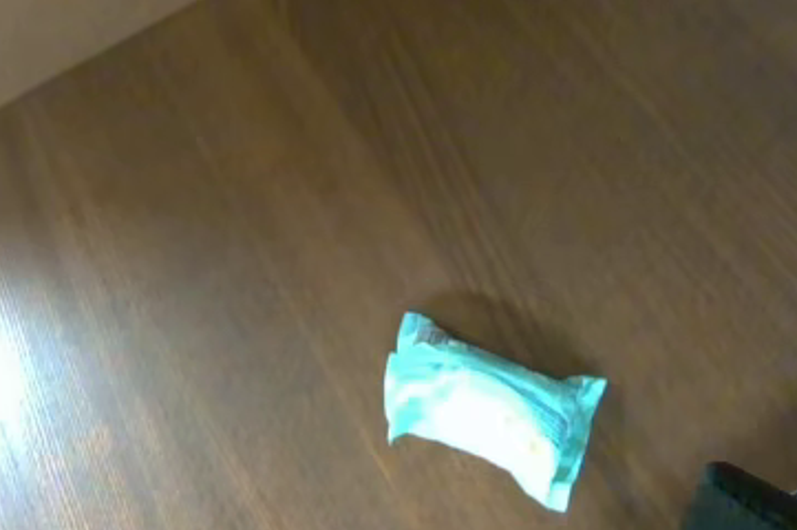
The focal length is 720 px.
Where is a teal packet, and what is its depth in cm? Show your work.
Position in the image: (473, 403)
Opposite edges: (384, 377), (587, 447)
Span in the image = sqrt((587 - 384)^2 + (447 - 377)^2) = 215 px
Real span: about 11.5 cm
Depth = focal length * real span / span in the image = 720 * 11.5 / 215 = 38.5 cm
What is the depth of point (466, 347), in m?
0.405
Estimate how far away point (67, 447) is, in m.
0.445
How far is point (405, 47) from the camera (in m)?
0.517
